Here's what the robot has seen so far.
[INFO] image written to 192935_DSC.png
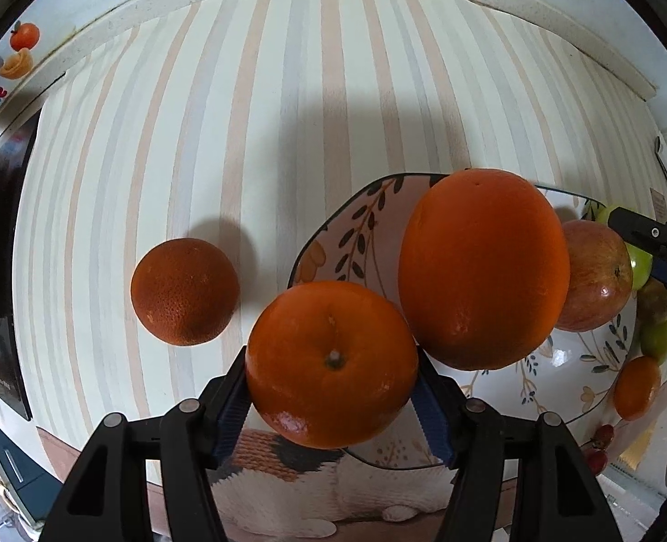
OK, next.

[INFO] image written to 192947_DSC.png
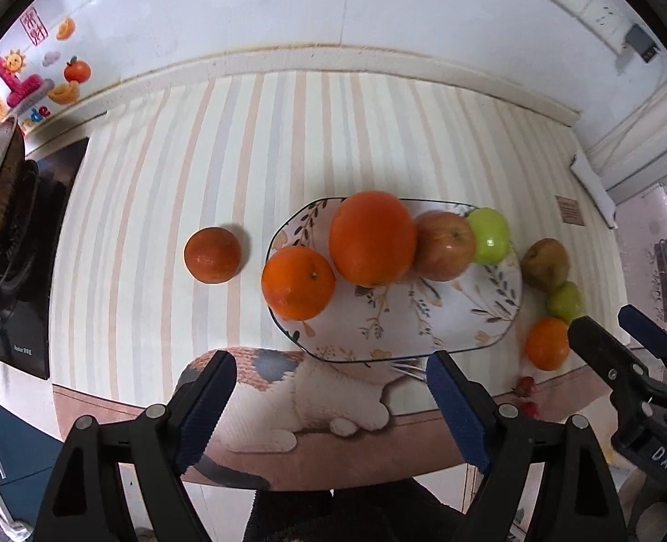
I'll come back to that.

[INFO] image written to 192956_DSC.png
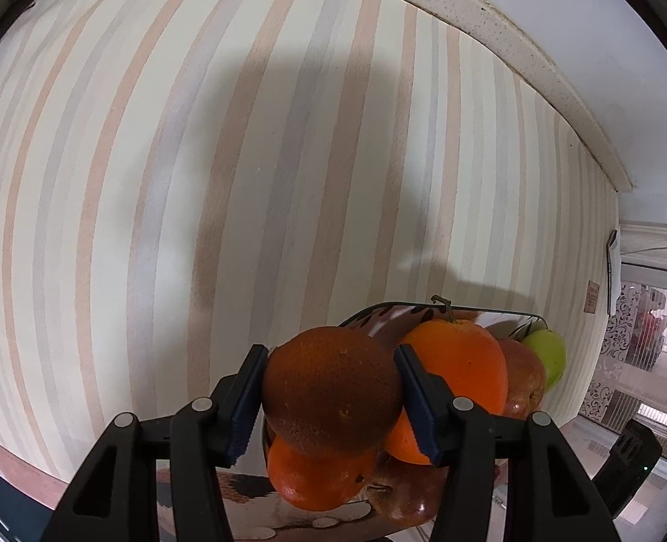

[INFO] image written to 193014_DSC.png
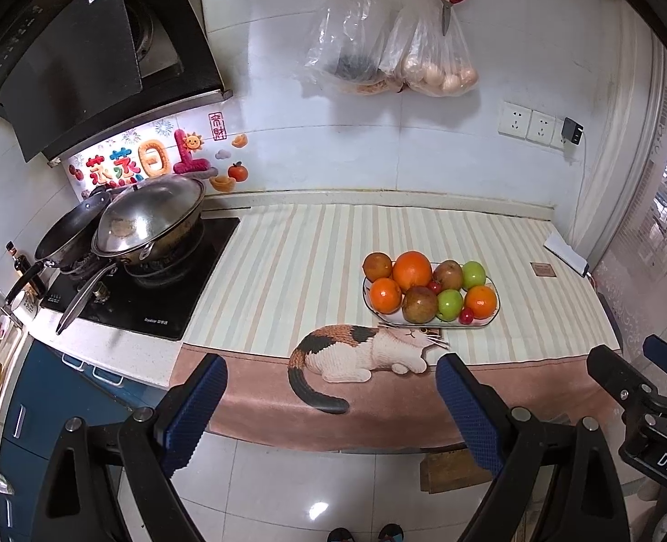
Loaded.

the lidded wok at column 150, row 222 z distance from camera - 18 inches
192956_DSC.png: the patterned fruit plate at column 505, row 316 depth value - 7 inches
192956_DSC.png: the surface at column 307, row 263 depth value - 6 inches
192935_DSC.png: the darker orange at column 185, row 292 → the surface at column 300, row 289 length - 2 inches
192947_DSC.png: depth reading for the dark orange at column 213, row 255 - 9 inches
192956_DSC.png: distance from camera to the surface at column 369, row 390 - 3 inches
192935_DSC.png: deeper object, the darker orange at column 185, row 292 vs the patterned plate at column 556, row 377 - The patterned plate
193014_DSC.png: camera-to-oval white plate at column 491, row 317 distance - 18 inches
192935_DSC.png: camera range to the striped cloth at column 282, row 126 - 6 inches
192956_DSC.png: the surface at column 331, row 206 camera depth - 6 inches
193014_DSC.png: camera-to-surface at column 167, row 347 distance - 18 inches
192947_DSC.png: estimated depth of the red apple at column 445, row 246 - 9 inches
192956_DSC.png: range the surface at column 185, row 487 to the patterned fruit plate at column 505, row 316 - 8 inches
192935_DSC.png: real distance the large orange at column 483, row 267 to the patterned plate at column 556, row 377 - 6 inches
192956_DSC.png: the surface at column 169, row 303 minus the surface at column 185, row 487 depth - 4 inches
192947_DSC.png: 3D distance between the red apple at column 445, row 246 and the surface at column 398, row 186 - 5 inches
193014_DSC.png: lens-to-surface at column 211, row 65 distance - 17 inches
